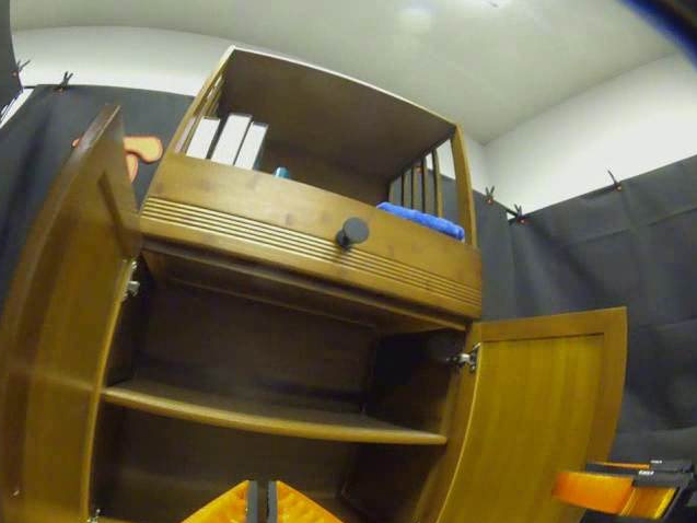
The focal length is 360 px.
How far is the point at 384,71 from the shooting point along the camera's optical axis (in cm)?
211.7

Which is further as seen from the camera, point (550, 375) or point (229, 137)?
point (229, 137)

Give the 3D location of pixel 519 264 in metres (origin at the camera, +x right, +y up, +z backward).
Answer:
(0.801, 0.014, -1.505)

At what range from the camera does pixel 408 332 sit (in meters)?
0.711

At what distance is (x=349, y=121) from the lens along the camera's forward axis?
857mm

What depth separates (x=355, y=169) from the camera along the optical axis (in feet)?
3.379

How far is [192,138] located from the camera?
541 millimetres

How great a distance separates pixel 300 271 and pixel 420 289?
18.7 cm

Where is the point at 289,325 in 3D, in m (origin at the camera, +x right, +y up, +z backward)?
(-0.129, -0.160, -0.755)

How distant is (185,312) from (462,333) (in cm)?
52.8

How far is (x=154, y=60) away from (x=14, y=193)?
0.973m

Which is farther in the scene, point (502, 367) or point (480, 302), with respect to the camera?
point (480, 302)

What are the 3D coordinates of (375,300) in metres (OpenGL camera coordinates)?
(0.040, -0.062, -0.499)

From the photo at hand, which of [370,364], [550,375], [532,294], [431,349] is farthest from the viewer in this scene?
[532,294]

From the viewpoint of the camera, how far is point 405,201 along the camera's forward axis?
944 mm

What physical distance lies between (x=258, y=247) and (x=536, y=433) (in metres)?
0.459

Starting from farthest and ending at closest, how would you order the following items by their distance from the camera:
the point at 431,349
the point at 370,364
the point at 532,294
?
1. the point at 532,294
2. the point at 370,364
3. the point at 431,349

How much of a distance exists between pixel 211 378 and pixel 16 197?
0.747 meters

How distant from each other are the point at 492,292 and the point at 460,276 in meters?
0.943

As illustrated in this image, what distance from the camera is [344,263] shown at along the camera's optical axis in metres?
0.478

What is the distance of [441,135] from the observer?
861mm

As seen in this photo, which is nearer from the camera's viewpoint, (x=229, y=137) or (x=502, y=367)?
(x=502, y=367)

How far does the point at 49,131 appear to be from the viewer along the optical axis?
2.207ft
